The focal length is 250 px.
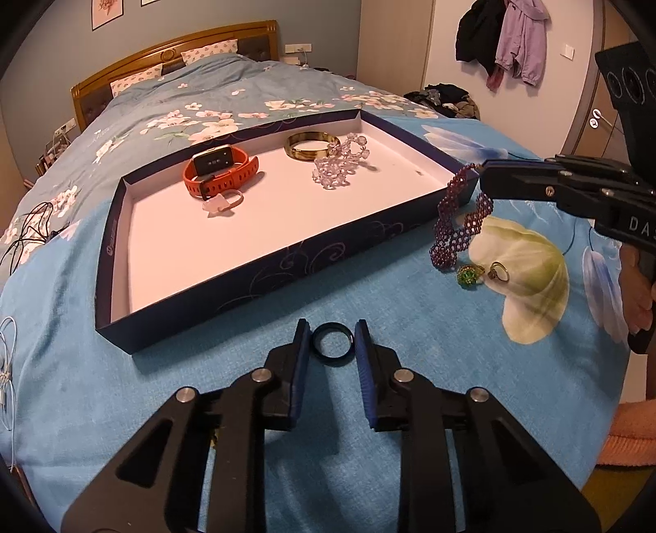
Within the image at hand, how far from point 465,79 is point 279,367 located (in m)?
1.947

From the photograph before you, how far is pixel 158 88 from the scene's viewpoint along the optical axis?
3.376 feet

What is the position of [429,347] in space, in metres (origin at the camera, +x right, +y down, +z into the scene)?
(0.053, 0.045, 0.125)

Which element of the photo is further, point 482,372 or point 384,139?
point 384,139

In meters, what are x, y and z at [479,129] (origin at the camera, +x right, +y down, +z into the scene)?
(0.293, -0.265, 0.383)

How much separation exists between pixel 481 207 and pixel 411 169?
0.133m

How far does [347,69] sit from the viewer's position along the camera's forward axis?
79.95 inches

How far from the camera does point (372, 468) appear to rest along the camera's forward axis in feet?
0.279

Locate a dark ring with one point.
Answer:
[332, 342]

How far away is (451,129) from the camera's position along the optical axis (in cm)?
35.1

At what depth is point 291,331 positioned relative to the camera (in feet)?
0.424

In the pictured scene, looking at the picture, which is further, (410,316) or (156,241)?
(156,241)

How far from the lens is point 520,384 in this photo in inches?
4.18

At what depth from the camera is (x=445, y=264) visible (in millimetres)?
158

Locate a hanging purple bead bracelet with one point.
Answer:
(459,217)

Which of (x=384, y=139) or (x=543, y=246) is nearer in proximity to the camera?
(x=543, y=246)

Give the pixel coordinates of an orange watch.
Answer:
[222, 169]

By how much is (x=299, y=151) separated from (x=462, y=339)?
218 mm

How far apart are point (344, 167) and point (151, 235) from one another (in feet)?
0.612

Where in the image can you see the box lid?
[197, 282]

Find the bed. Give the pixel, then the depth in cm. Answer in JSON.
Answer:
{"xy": [335, 471], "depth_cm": 8.4}

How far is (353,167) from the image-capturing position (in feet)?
0.770
